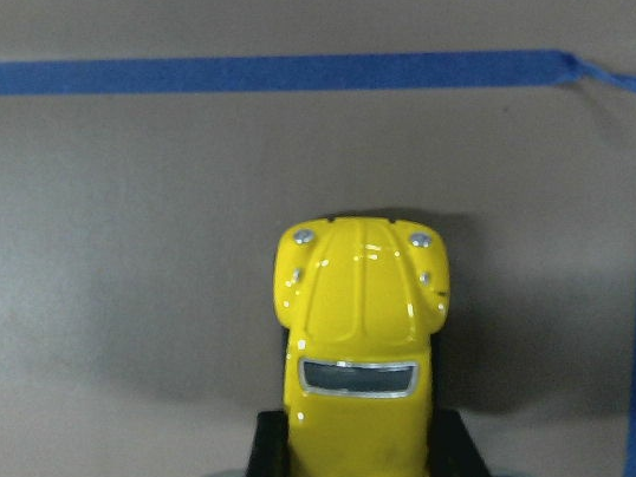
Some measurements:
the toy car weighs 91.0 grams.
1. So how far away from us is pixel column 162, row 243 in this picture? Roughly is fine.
175 millimeters
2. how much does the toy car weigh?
the toy car weighs 91.0 grams.
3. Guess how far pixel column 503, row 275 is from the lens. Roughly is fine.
168 millimeters
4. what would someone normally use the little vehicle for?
playing with
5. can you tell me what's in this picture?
a yellow toy beetle car seen from above on a plain greyish surface, with strips of blue tape near the edges and dark gripper fingers at the bottom.
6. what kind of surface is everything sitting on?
a plain, flat greyish surface
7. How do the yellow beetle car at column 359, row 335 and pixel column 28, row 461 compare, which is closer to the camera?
the yellow beetle car at column 359, row 335
